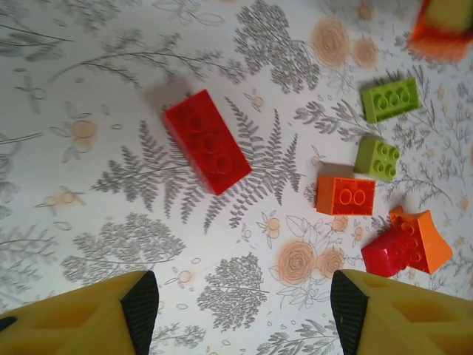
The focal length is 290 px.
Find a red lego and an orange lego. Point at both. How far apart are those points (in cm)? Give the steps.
Red lego: pixel (208, 141), depth ≈ 18.8 cm
Orange lego: pixel (345, 195), depth ≈ 24.3 cm
Offset across the image ≈ 11.7 cm
Depth offset = 24.3 − 18.8 = 5.5 cm
Straight-line distance = √(offset across the image² + depth offset²) = √(11.7² + 5.5²) = 12.9 cm
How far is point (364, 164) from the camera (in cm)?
26.1
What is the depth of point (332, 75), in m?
0.255
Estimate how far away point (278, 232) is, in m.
0.242
